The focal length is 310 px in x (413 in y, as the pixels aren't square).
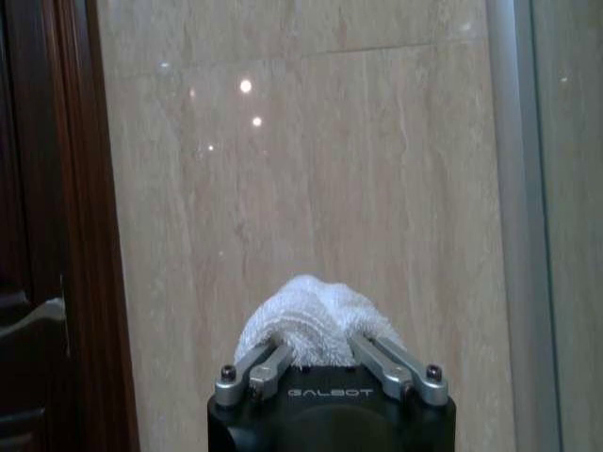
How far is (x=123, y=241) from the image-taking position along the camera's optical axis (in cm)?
38.2

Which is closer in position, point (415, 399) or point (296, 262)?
point (415, 399)

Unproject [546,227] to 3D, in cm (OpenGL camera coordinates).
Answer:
(29.7, 0.3, -37.9)

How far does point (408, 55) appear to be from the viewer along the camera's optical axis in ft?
1.33

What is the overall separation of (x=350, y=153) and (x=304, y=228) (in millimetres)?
94

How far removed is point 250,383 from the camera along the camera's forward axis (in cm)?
12.7

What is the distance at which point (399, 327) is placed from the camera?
0.40 m

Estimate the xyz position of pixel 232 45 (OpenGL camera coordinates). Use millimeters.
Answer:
(-95, 177, -391)

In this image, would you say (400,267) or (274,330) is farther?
(400,267)

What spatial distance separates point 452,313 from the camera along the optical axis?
40.8 centimetres

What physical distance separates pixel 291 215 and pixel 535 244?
0.30 meters

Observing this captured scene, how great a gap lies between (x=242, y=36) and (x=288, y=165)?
13.7 cm

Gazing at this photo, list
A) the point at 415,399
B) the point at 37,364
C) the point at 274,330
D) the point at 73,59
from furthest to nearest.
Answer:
1. the point at 37,364
2. the point at 73,59
3. the point at 274,330
4. the point at 415,399

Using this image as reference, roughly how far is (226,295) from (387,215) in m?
0.22

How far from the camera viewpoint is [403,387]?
125 millimetres

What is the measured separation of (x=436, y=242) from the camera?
0.41 m

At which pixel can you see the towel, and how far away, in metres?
(316, 321), 0.156 metres

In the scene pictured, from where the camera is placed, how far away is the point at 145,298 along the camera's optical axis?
1.258ft
